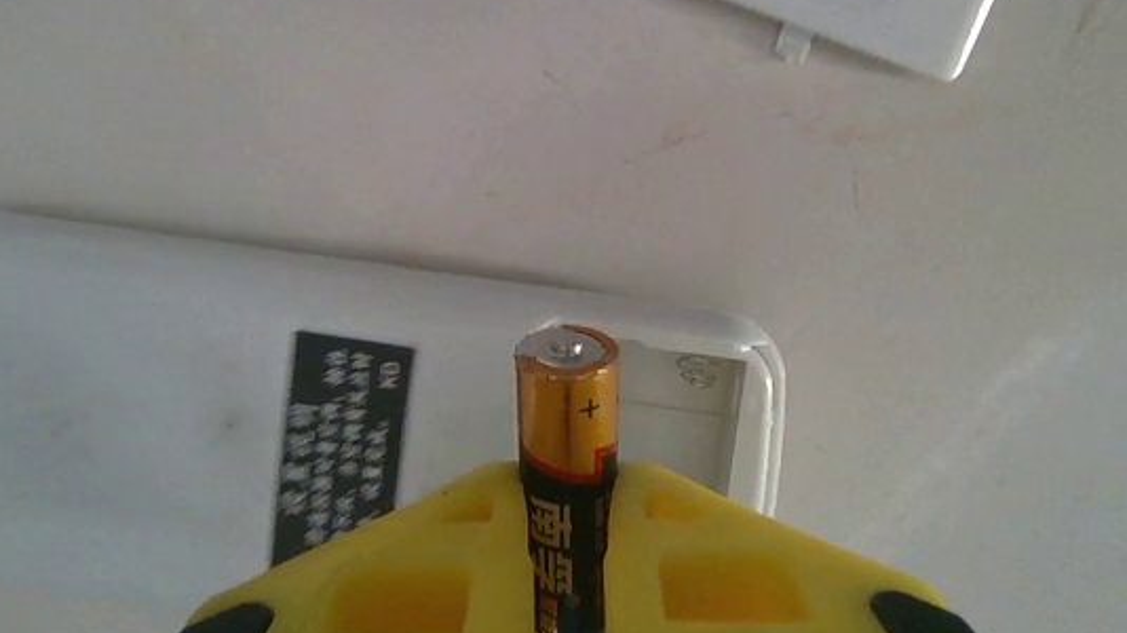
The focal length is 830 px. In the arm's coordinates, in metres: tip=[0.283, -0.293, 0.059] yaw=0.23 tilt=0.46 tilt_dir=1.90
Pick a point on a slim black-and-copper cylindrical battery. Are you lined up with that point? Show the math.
Slim black-and-copper cylindrical battery: pixel (566, 414)
Where the gripper would land: (572, 512)
Offset right in the picture ≈ 0.000 m
Offset up in the picture ≈ 0.015 m
Picture right, in the arm's axes = (cos(yaw), sin(yaw)) = (cos(0.23), sin(0.23)) = (0.974, 0.228)
Picture up, in the arm's axes = (-sin(yaw), cos(yaw)) = (-0.228, 0.974)
Move = offset right * picture right + offset up * picture up = 0.000 * (0.974, 0.228) + 0.015 * (-0.228, 0.974) = (-0.003, 0.015) m
Target = tip + move = (0.283, -0.293) + (-0.003, 0.015) = (0.280, -0.278) m
Length of the move = sqrt((-0.003)^2 + 0.015^2) = 0.015 m
Lined up (within 0.02 m)? 0.015 < 0.02, so yes
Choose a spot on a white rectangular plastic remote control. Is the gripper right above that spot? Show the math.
White rectangular plastic remote control: pixel (115, 372)
Where the gripper would land: (572, 512)
Offset right in the picture ≈ -0.065 m
Offset up in the picture ≈ 0.012 m
Picture right, in the arm's axes = (cos(yaw), sin(yaw)) = (cos(0.23), sin(0.23)) = (0.974, 0.228)
Picture up, in the arm's axes = (-sin(yaw), cos(yaw)) = (-0.228, 0.974)
Move = offset right * picture right + offset up * picture up = -0.065 * (0.974, 0.228) + 0.012 * (-0.228, 0.974) = (-0.066, -0.003) m
Target = tip + move = (0.283, -0.293) + (-0.066, -0.003) = (0.217, -0.296) m
Length of the move = sqrt((-0.066)^2 + (-0.003)^2) = 0.066 m
Lined up (within 0.02 m)? 0.066 >= 0.02, so no
